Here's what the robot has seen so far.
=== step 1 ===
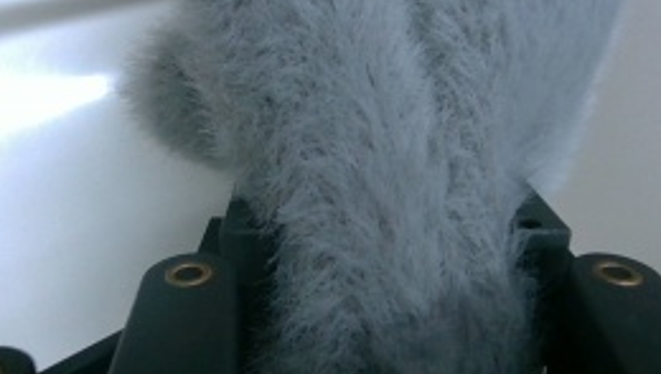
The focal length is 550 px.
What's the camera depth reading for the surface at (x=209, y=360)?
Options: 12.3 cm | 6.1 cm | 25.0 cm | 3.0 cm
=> 6.1 cm
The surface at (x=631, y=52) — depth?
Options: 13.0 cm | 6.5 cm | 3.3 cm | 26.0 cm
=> 26.0 cm
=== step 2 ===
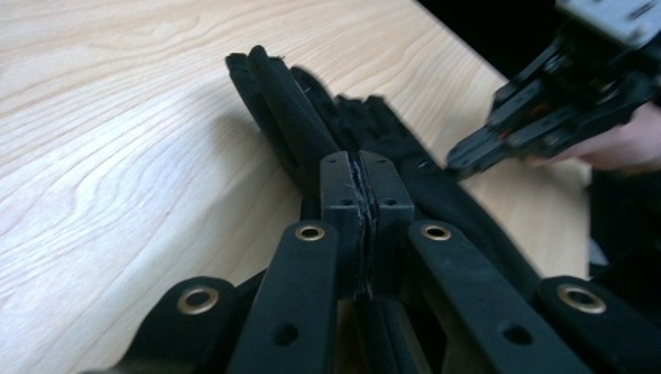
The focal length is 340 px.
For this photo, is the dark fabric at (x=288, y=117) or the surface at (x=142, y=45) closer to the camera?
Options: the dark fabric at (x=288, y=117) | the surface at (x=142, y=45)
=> the dark fabric at (x=288, y=117)
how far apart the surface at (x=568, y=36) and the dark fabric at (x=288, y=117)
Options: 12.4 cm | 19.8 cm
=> 19.8 cm
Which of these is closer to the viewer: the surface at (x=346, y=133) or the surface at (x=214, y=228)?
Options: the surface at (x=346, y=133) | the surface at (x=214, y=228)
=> the surface at (x=214, y=228)
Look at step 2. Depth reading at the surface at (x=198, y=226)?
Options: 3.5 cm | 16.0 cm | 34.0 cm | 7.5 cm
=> 16.0 cm
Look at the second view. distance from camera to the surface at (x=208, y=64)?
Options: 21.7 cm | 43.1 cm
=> 21.7 cm
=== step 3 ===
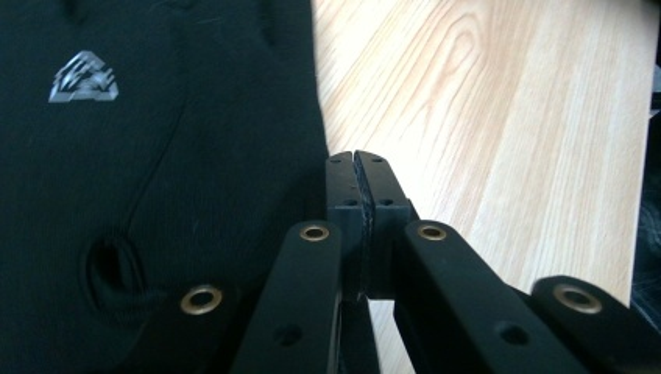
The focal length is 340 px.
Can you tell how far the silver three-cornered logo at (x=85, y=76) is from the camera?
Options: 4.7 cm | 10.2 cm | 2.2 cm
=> 10.2 cm
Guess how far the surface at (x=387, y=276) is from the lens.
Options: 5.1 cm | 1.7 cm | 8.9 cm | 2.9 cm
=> 8.9 cm
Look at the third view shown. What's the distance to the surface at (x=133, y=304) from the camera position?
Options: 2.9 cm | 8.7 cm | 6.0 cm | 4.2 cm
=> 8.7 cm
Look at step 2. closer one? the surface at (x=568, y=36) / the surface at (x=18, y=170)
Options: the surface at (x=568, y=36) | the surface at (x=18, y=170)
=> the surface at (x=18, y=170)
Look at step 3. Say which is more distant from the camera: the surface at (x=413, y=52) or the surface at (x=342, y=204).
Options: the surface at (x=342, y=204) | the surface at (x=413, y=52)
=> the surface at (x=413, y=52)
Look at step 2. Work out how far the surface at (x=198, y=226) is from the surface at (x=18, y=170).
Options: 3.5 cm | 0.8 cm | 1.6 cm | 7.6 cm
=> 7.6 cm
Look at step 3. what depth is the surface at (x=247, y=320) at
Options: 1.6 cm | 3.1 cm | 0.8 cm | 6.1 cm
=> 6.1 cm
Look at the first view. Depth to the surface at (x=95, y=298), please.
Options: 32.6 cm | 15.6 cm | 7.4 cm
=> 15.6 cm
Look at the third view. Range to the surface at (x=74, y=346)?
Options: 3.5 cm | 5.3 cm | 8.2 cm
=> 8.2 cm
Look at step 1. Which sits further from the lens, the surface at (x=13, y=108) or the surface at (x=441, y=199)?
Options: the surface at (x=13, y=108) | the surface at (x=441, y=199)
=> the surface at (x=13, y=108)
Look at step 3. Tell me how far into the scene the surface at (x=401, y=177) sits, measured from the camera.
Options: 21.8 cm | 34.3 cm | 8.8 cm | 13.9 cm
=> 13.9 cm
